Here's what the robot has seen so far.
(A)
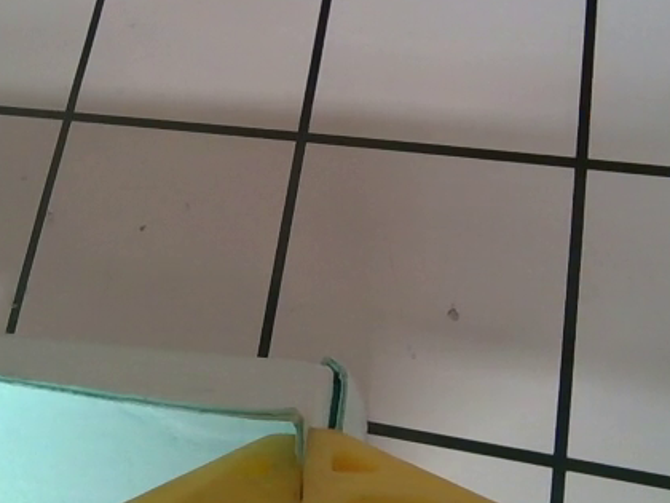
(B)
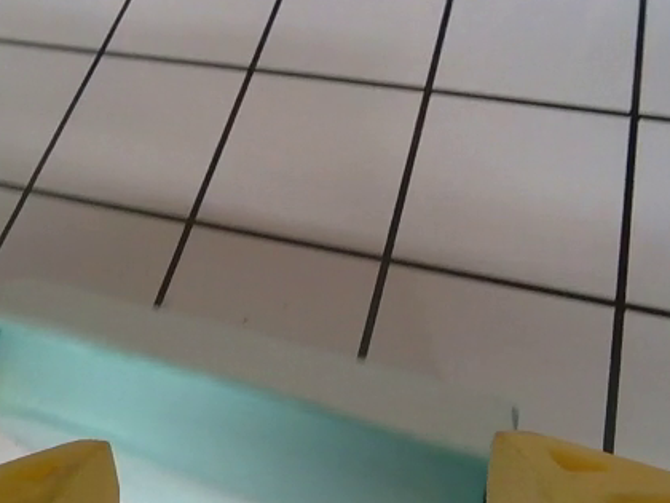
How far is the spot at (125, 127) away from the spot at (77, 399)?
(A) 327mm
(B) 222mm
(B)
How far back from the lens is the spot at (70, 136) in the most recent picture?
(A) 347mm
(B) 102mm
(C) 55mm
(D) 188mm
(A)
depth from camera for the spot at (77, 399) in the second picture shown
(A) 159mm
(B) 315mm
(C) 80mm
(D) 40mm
(A)
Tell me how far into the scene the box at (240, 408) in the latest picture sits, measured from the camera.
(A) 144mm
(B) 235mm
(A)
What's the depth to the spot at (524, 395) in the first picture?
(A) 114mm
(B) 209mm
(B)
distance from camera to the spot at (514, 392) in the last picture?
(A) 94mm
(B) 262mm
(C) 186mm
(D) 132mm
(B)
